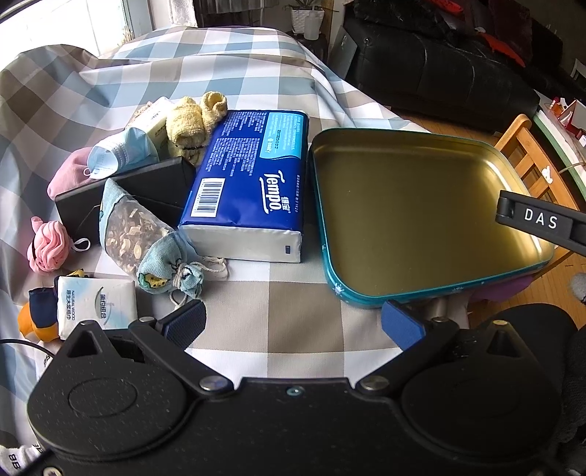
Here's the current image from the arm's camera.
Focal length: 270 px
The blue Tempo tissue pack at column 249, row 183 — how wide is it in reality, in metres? Approximately 0.091 m.
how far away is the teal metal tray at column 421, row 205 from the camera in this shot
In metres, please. Close to 0.284 m.
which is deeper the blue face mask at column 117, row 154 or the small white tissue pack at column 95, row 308 The blue face mask, it's more distant.
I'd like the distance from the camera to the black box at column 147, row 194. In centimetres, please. The camera is 23.4 cm from the black box at column 147, row 194.
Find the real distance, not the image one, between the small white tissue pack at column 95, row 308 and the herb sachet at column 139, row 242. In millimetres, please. They're about 68 mm apart.
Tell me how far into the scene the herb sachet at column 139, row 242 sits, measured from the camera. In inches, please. About 7.8 in.
